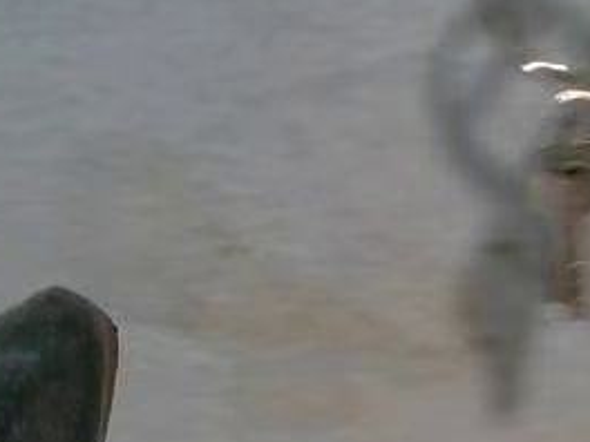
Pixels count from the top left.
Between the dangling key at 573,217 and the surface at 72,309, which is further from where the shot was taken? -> the dangling key at 573,217
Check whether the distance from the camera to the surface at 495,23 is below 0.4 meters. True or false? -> true
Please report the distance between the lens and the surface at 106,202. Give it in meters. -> 0.231 meters
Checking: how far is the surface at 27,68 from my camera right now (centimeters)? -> 22.0 centimeters
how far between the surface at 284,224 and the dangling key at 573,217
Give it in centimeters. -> 6.7 centimeters
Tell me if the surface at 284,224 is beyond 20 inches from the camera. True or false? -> false
